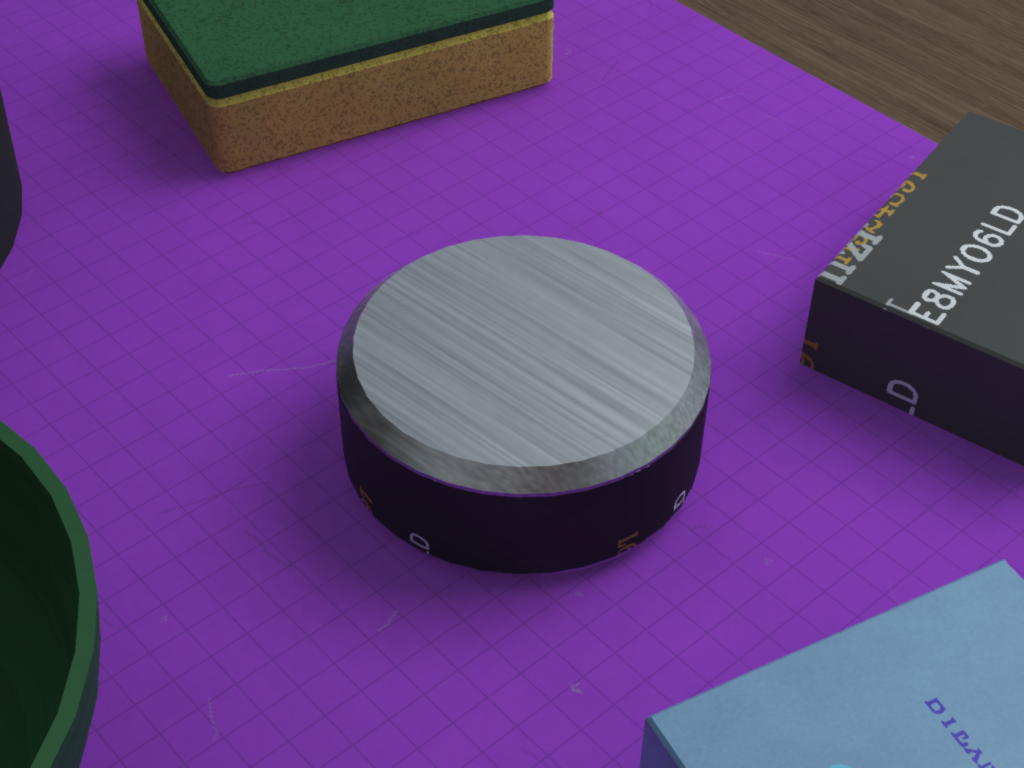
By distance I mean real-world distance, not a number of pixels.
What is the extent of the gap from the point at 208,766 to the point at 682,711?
0.096 metres

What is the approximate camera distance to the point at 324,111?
45.9 cm

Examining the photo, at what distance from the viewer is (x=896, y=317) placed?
37.4cm

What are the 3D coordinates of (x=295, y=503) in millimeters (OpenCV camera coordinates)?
(-50, 28, 367)

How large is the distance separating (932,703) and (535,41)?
25.5 centimetres

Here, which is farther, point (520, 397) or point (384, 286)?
point (384, 286)

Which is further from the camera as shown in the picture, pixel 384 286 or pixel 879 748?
pixel 384 286

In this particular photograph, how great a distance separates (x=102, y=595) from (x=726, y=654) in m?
0.137

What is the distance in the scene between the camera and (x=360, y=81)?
0.458 meters

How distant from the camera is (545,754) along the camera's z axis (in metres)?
0.319

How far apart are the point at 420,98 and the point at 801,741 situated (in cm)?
24.9

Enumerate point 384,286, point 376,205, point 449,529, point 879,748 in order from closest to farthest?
point 879,748 → point 449,529 → point 384,286 → point 376,205

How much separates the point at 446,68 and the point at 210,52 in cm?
7.0

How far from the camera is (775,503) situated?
36.8 cm

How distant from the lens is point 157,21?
0.467 m

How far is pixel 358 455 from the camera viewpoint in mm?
350

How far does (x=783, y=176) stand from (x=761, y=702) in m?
0.205

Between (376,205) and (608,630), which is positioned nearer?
(608,630)

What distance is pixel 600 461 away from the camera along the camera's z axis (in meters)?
0.331

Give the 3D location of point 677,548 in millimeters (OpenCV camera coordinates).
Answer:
(38, 37, 358)

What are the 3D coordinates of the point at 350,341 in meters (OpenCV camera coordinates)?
(-0.036, -0.010, 0.357)

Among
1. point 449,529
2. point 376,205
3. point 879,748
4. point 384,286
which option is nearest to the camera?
point 879,748

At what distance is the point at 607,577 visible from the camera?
352 mm
